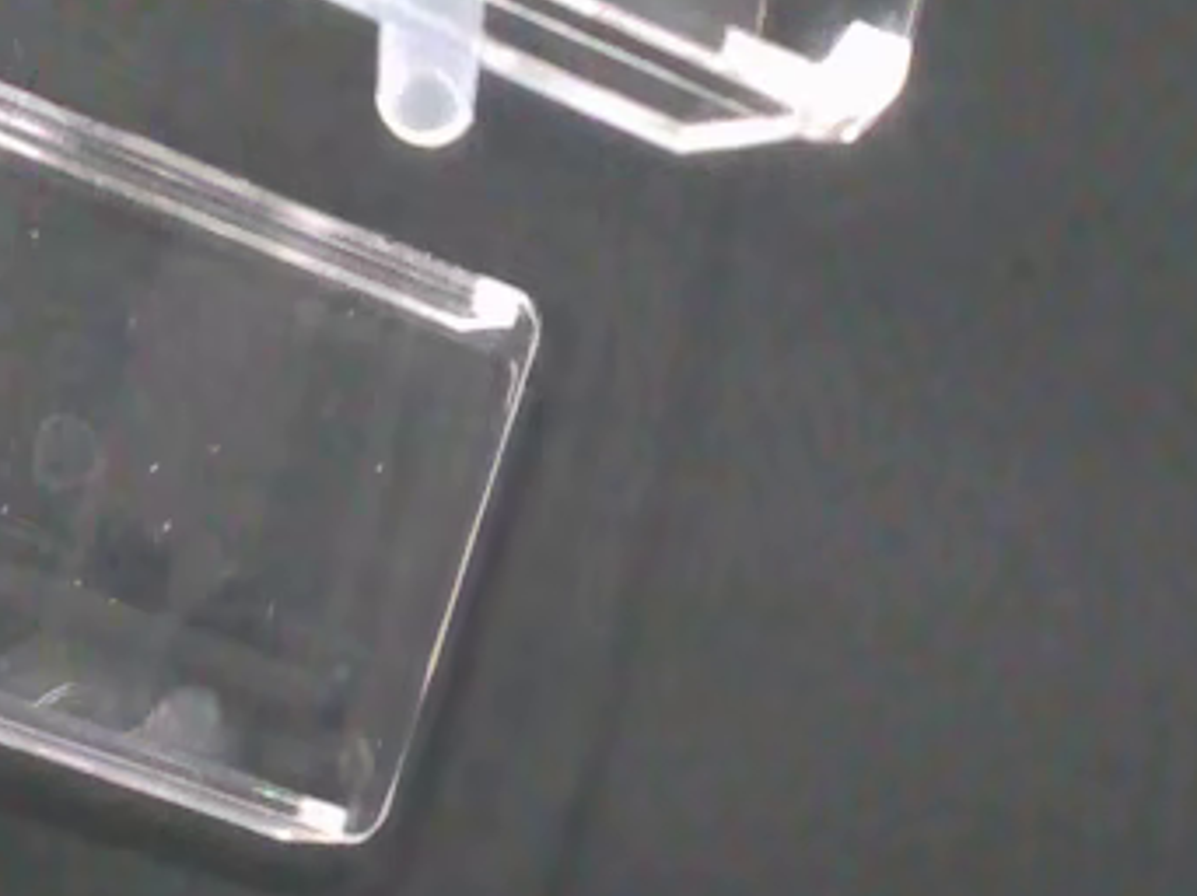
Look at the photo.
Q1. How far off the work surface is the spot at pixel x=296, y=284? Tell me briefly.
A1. It's 0.0 cm up.

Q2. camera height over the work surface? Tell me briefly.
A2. The camera is at 30.6 cm.

